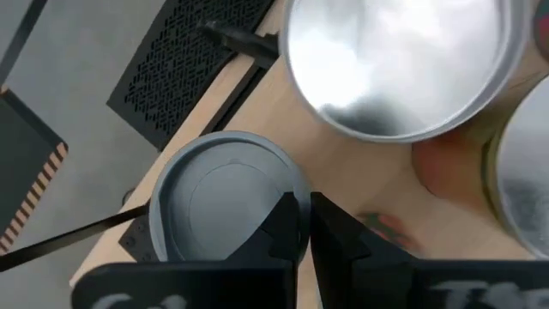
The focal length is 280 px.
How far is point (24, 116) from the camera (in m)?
1.332
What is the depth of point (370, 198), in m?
0.178
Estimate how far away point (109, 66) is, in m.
1.204
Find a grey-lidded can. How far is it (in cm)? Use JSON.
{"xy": [218, 202], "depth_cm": 11.8}
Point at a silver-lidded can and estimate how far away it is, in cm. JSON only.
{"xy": [399, 59], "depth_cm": 8.0}
